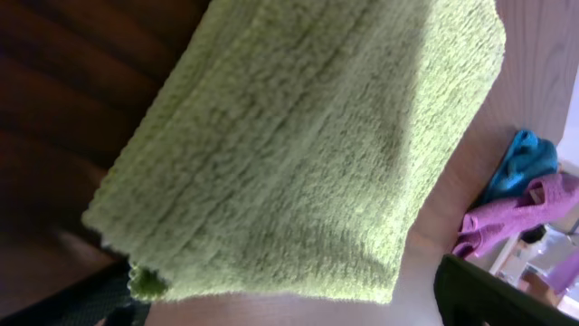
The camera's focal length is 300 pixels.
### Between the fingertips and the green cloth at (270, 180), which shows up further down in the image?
the fingertips

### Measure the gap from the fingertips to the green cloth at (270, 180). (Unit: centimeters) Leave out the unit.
3.7

